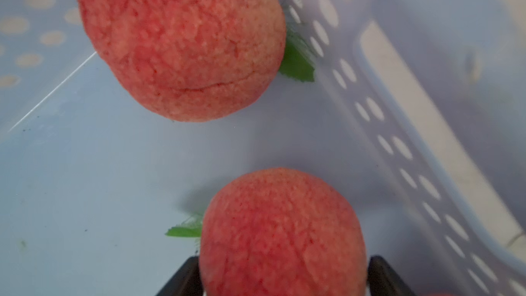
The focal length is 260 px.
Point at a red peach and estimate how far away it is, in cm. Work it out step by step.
Position in the image: (278, 216)
Endpoints: (199, 267), (366, 267)
Size in pixels = 366 - 199 = 167 px
True size ≈ 5.4 cm
Depth = focal length · true size / size in pixels = 260 · 5.4 / 167 = 8.4 cm
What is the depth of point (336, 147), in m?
0.118
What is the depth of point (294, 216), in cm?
8.0
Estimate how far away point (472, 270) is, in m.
0.096
